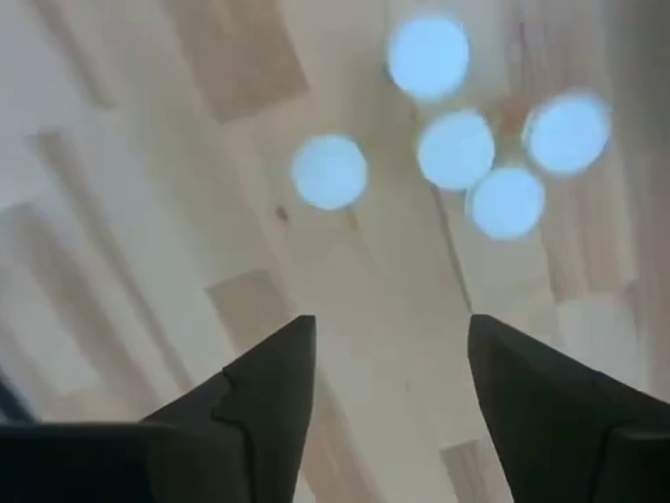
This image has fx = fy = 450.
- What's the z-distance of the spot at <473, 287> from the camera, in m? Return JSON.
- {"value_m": 0.241}
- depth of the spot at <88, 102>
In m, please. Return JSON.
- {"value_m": 0.217}
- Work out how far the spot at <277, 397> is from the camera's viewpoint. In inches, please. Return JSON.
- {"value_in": 2.8}
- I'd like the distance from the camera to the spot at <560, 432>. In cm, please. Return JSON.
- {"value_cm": 6.7}
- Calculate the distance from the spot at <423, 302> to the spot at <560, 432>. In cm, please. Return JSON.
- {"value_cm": 17.9}
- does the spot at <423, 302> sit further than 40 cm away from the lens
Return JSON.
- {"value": false}
